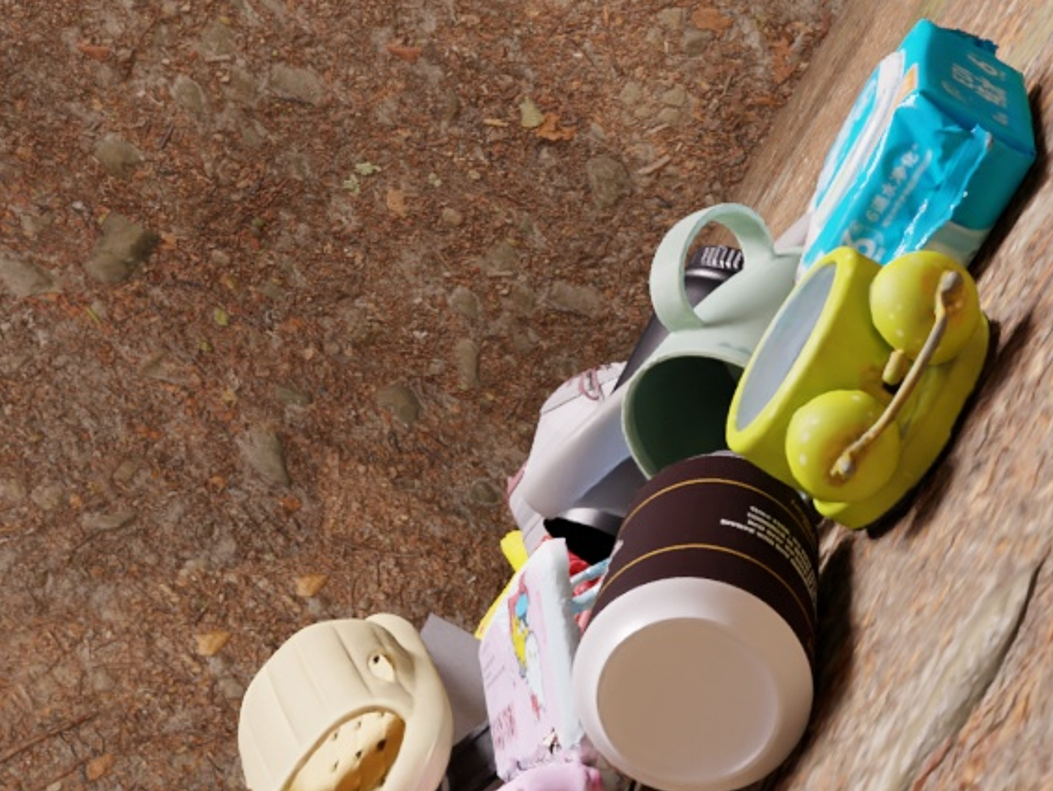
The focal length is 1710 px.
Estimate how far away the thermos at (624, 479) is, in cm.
93.7
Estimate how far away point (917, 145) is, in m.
0.632
